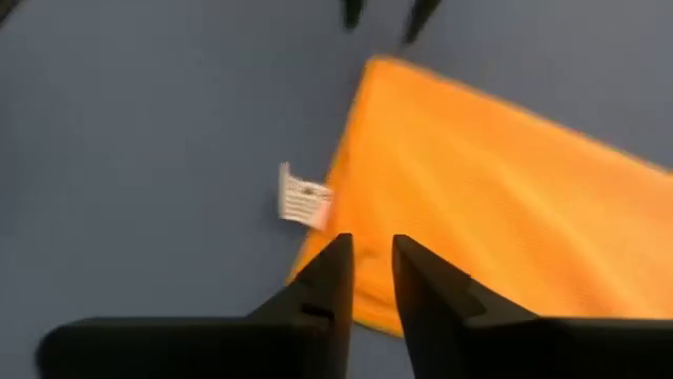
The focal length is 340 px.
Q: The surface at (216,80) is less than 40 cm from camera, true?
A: Yes
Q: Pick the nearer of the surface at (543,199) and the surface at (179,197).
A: surface at (179,197)
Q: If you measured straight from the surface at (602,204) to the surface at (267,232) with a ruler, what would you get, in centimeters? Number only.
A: 19.4
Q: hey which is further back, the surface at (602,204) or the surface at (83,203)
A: surface at (602,204)
